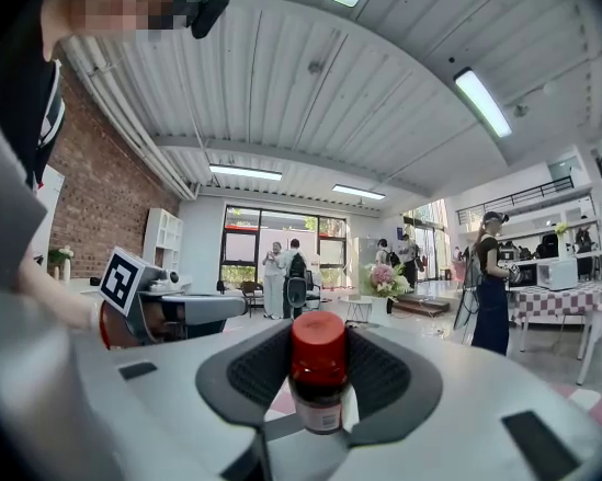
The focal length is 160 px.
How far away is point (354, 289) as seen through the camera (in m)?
4.246

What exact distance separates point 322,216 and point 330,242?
802 millimetres

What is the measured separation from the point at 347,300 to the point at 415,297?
2789mm

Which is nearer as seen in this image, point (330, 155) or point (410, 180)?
point (330, 155)

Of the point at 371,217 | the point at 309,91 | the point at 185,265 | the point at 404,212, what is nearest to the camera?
the point at 309,91

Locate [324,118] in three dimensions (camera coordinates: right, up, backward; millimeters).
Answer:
(270, 1586, -1833)

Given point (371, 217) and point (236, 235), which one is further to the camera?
point (371, 217)

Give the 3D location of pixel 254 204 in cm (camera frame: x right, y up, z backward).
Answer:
(-125.7, 97.4, -437.7)

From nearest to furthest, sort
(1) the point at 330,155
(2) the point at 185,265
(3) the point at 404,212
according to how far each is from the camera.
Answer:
(1) the point at 330,155, (2) the point at 185,265, (3) the point at 404,212

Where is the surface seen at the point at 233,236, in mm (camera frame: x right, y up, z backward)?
(-1799, 111, -4250)

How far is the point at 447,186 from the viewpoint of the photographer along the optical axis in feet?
9.324

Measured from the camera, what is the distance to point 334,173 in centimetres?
276.9

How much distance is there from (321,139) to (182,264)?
4004 millimetres

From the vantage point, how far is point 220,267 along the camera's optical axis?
4037 mm

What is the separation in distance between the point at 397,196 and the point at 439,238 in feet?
8.494

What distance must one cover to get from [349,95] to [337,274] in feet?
13.652

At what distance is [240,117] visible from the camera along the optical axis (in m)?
1.854

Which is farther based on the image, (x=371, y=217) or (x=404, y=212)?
(x=371, y=217)

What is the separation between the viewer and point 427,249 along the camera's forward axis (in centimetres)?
449.3

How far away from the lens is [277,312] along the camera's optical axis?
307.9cm

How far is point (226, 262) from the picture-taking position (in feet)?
13.552

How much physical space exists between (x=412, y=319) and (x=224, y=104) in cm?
468.9

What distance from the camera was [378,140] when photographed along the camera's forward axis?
2089mm
